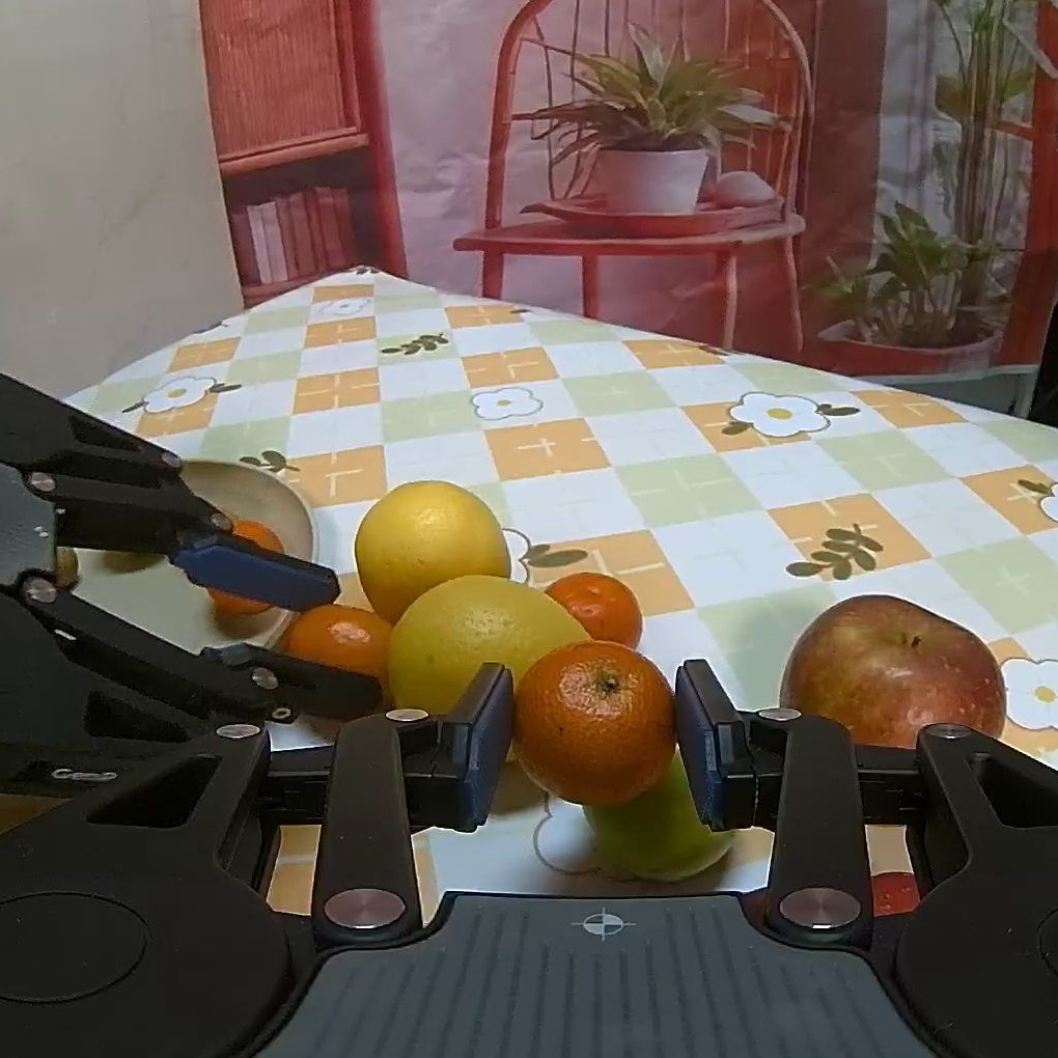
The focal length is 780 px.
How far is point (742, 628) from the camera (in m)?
0.29
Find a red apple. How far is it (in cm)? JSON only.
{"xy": [886, 666], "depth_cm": 18.7}
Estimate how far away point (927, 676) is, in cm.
18.3
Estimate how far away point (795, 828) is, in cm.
7.1
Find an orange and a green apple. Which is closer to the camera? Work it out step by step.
Orange: at (591, 708), depth ~ 14.0 cm
Green apple: at (656, 835), depth ~ 18.3 cm
Comparison: 14.0 < 18.3
Closer to the camera: orange
